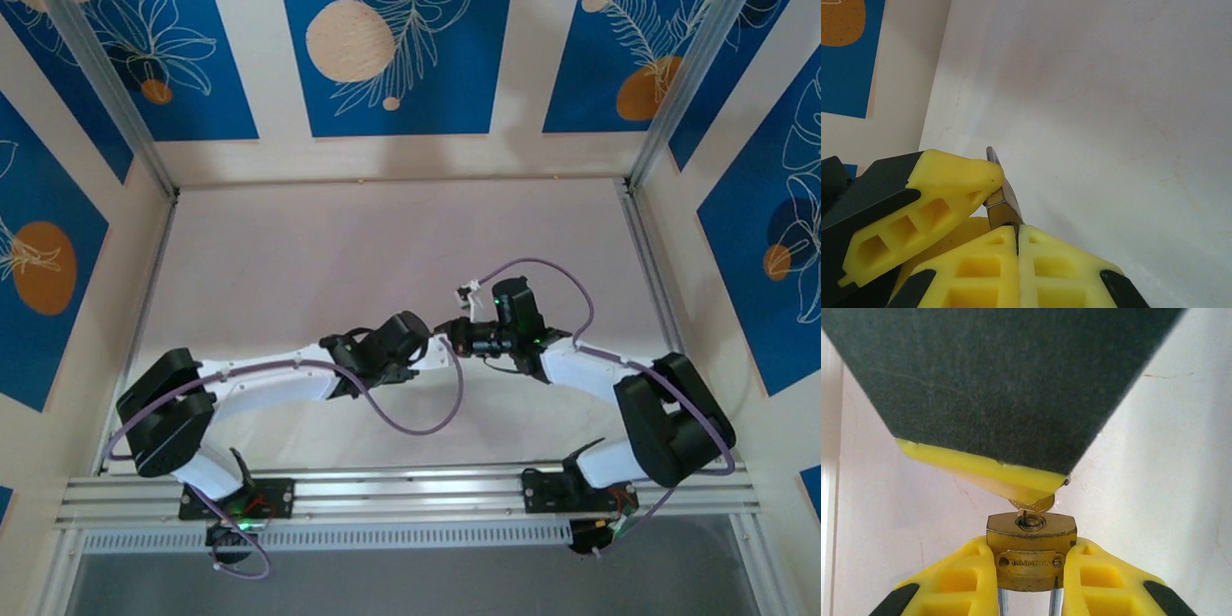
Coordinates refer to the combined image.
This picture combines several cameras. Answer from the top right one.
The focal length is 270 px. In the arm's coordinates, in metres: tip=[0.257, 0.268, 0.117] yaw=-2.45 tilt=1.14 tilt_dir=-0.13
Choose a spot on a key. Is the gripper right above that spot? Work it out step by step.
Key: pixel (1002, 204)
Where the gripper would land: (1169, 232)
Offset right in the picture ≈ -0.008 m
Offset up in the picture ≈ 0.013 m
Picture right, in the arm's axes = (cos(yaw), sin(yaw)) = (cos(-2.45), sin(-2.45)) = (-0.770, -0.638)
Picture up, in the arm's axes = (-sin(yaw), cos(yaw)) = (0.638, -0.770)
Move = offset right · picture right + offset up · picture up = -0.008 · (-0.770, -0.638) + 0.013 · (0.638, -0.770) = (0.014, -0.005) m
New position = tip + move = (0.257, 0.268) + (0.014, -0.005) = (0.271, 0.263) m
Length of the move = √(0.014² + (-0.005)²) = 0.015 m
Lined up (within 0.02 m)? 0.015 < 0.02, so yes
